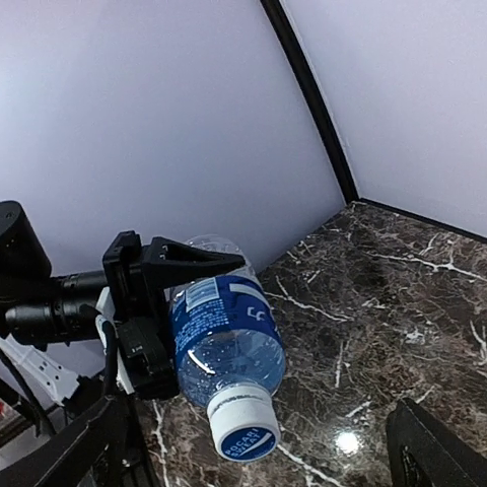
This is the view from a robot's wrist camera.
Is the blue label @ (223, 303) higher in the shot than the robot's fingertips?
yes
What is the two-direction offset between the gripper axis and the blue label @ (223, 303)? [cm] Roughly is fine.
2 centimeters left; 3 centimeters down
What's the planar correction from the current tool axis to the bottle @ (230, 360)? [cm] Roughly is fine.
1 centimeter left; 4 centimeters down
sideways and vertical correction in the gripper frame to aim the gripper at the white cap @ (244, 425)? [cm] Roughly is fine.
1 centimeter left; 4 centimeters down
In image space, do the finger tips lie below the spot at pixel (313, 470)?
no
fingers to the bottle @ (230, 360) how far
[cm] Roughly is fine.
8 centimeters
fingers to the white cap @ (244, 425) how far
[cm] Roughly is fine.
5 centimeters
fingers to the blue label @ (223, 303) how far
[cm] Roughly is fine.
11 centimeters
